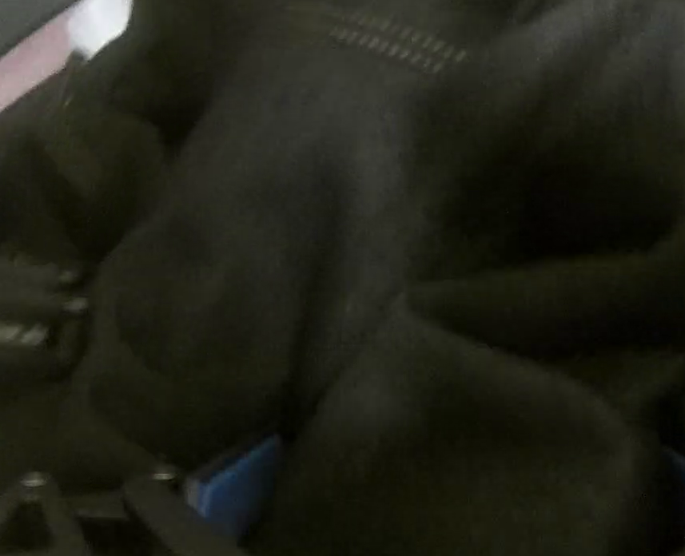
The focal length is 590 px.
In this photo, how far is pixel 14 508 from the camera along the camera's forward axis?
8.0 cm

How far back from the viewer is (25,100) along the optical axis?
43.7 centimetres

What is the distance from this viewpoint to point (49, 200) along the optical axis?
0.227 m

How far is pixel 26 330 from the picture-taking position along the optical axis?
0.185m
